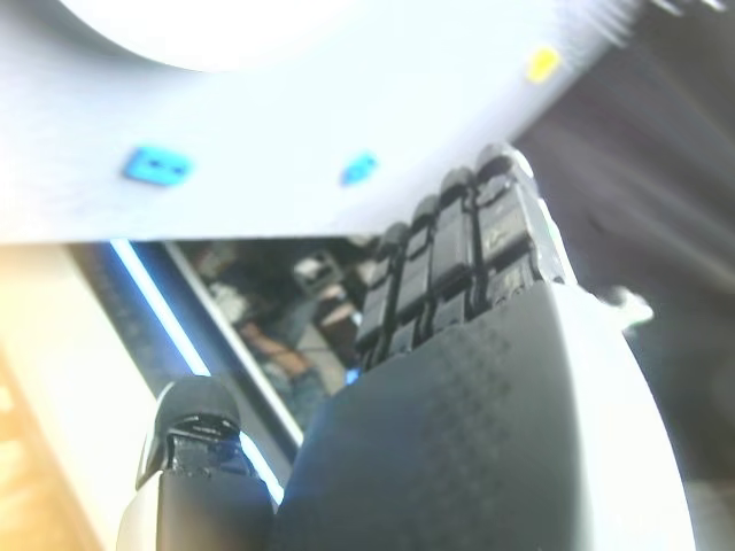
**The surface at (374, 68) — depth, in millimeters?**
Looks like 363 mm.

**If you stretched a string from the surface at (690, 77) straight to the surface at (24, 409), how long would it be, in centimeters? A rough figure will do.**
I get 116 cm.

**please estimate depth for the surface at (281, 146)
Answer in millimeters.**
About 369 mm.

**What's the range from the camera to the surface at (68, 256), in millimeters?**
Roughly 511 mm from the viewpoint.

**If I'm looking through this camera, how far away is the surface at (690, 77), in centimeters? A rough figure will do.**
69 cm or so.

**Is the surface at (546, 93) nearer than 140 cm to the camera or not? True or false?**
true

